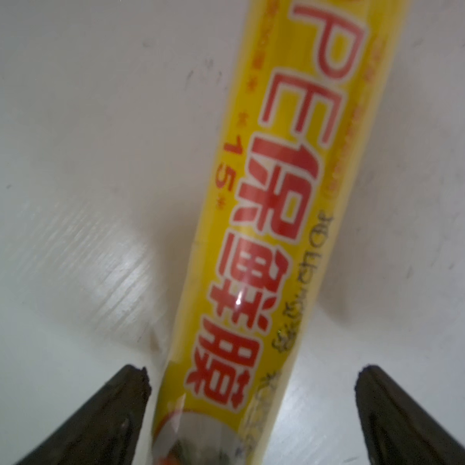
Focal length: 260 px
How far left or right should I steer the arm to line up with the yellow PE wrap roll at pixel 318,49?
Right 1.4 centimeters.
